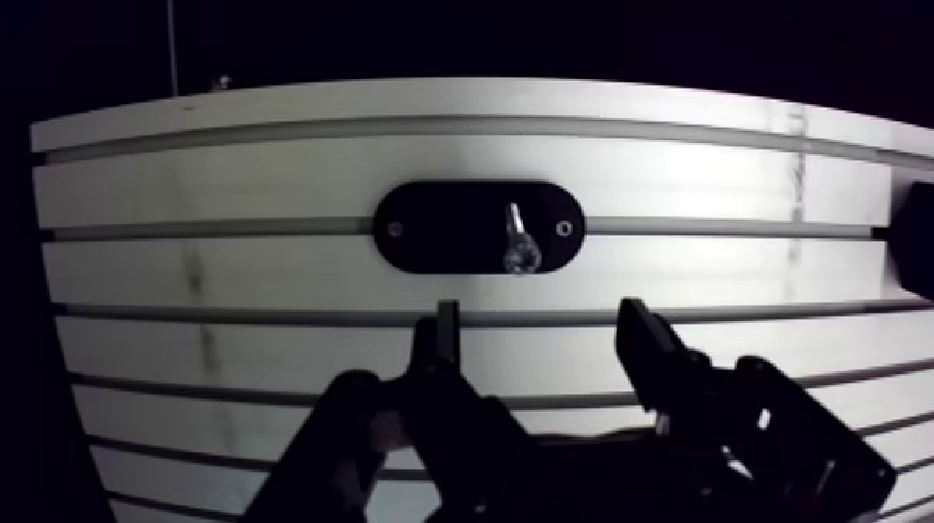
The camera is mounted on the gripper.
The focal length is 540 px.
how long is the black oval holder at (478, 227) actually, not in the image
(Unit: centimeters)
10.5 cm

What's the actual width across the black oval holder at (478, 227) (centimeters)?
4.5 cm

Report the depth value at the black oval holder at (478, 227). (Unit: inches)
10.0 in

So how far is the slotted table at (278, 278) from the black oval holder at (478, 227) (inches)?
4.3 in

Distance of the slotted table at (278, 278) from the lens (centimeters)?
27.6 cm

